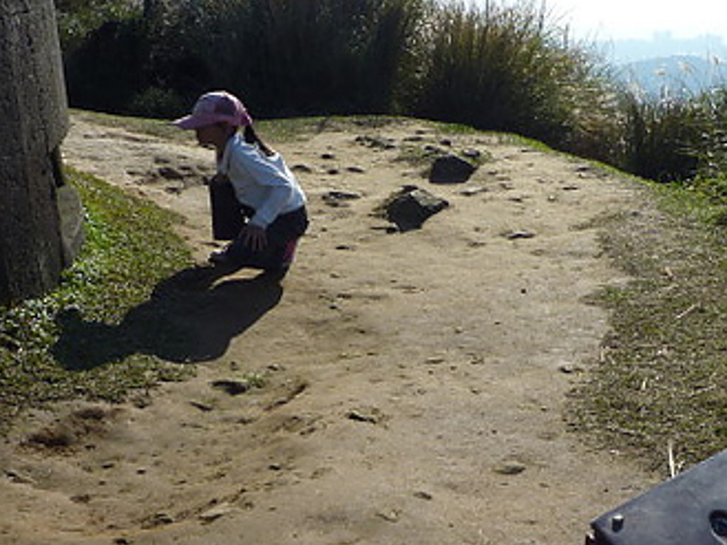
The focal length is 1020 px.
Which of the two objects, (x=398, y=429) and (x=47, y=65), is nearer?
(x=398, y=429)

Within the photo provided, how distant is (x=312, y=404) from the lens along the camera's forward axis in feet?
12.5

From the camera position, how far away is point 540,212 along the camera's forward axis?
631 cm

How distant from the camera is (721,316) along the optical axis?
431cm

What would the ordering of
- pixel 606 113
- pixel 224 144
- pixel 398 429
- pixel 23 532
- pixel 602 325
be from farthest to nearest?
pixel 606 113 → pixel 224 144 → pixel 602 325 → pixel 398 429 → pixel 23 532

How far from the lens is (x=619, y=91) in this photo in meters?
11.1

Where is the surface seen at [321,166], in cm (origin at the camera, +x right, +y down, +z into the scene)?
(-31, -81, 781)

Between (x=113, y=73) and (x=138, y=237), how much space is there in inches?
258

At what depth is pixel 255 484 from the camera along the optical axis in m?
3.19

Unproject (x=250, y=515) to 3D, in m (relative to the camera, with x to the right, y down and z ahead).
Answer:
(-0.32, 0.69, 2.94)

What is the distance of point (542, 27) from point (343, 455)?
8.41 metres

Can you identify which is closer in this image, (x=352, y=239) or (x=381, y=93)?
(x=352, y=239)

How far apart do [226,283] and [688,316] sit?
7.51 ft

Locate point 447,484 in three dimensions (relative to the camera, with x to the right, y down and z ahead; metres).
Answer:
(0.26, 0.65, 3.09)

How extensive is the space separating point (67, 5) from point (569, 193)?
32.1ft

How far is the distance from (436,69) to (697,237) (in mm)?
5414

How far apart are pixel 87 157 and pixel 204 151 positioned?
1001mm

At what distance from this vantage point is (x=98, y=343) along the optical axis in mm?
4338

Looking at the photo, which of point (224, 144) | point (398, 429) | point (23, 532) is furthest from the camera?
point (224, 144)

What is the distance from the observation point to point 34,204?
4.41 meters

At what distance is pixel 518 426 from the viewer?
11.4 feet

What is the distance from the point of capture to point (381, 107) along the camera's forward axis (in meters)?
10.5

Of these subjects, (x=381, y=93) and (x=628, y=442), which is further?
(x=381, y=93)
